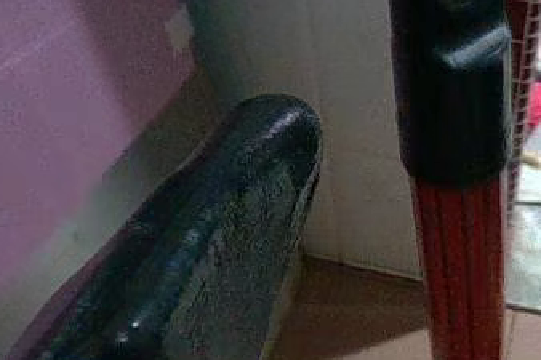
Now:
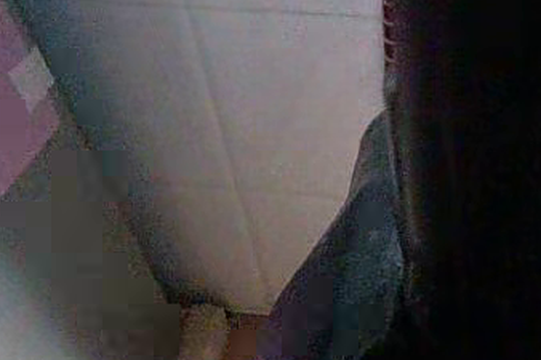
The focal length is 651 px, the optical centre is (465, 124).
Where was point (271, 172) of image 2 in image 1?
[357, 133]
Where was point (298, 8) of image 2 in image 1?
out of view
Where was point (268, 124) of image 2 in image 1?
[359, 90]
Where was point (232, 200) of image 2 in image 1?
hidden
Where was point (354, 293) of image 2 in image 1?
on the gripper
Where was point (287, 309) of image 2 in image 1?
on the gripper
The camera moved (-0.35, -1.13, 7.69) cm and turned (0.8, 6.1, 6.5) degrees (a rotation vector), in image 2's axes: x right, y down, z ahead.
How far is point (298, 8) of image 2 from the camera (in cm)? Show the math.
Match in image 1: out of view, so can't triangulate
Depth by eye ≈ 59.2 cm
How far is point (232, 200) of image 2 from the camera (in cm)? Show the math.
Match in image 1: hidden, so can't triangulate
Depth by eye ≈ 77.5 cm
